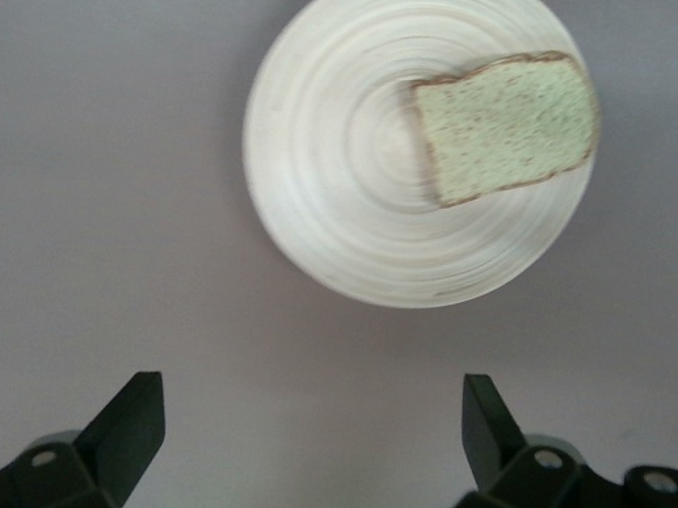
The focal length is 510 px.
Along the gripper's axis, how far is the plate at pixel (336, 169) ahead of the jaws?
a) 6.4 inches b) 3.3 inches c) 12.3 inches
c
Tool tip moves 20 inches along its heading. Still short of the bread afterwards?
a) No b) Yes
a
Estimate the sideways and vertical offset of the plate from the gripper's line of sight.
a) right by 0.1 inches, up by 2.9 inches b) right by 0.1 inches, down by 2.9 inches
a
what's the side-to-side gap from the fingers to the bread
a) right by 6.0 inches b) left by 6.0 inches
a
